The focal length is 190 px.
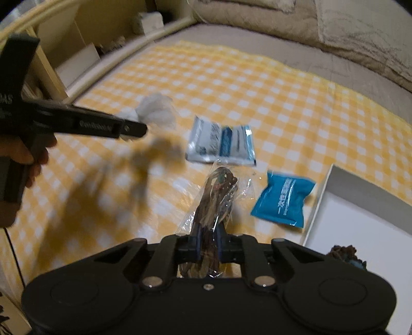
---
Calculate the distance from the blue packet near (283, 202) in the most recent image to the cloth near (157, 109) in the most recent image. Around 184 mm.
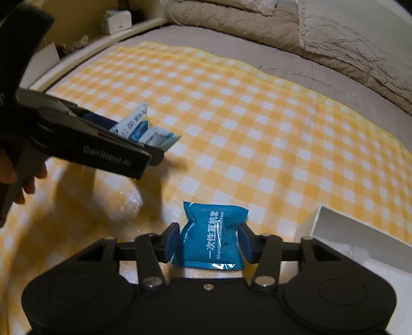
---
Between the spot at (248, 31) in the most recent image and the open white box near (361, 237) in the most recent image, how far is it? Around 655 mm.
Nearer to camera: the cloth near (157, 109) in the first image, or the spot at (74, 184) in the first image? The cloth near (157, 109) in the first image.
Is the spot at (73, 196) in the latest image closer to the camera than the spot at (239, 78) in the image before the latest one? Yes.
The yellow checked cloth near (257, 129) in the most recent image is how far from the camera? Around 269 mm.
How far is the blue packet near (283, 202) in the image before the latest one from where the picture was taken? Around 210 mm.
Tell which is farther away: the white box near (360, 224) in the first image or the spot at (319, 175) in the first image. The spot at (319, 175) in the first image.
